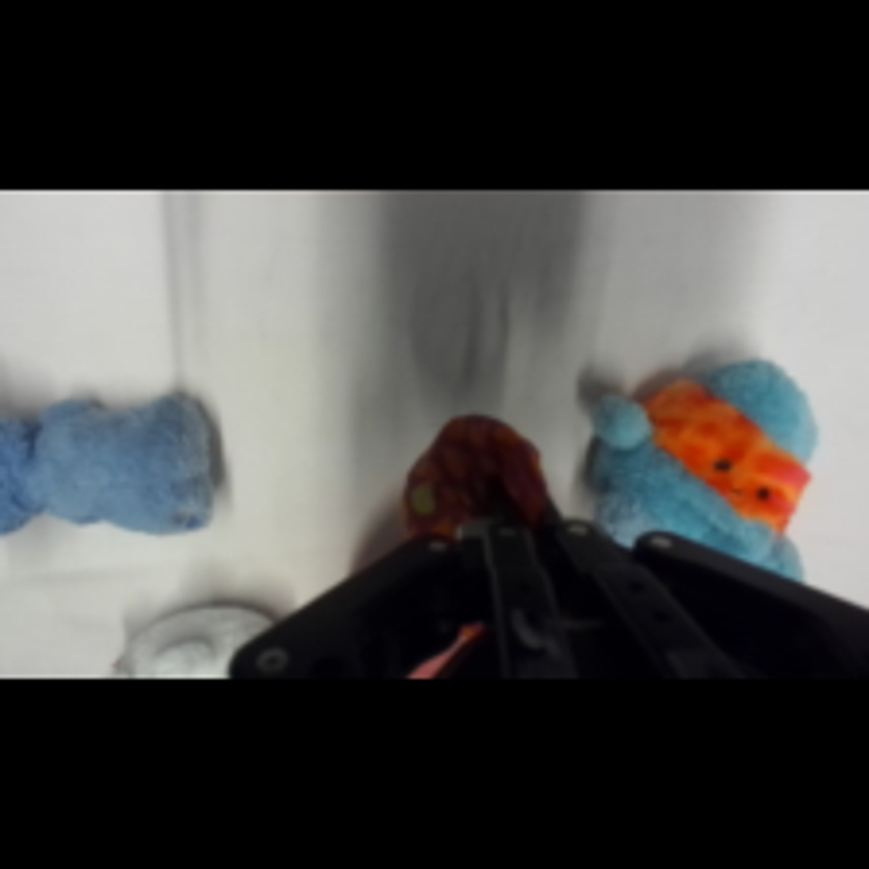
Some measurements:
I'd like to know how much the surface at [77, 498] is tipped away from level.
About 10°

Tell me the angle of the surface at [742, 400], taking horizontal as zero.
About 41°

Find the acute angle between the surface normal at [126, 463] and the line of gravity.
About 19°

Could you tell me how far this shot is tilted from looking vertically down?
About 15°

